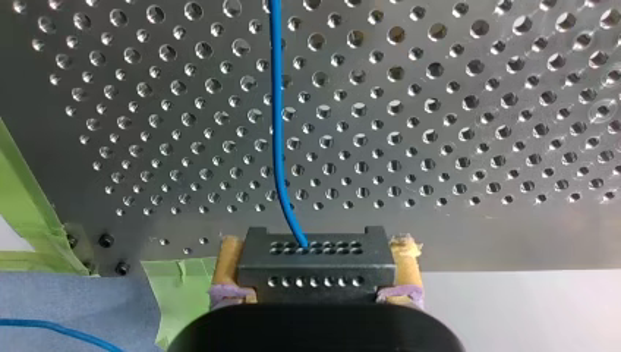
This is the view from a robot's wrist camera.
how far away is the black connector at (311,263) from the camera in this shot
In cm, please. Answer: 10.8 centimetres
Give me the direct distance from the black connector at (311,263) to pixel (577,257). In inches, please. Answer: 10.7 inches
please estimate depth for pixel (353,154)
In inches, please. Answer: 10.5 inches
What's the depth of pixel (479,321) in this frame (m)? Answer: 0.362 metres
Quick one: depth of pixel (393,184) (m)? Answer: 0.278 metres
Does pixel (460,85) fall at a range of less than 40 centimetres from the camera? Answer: yes
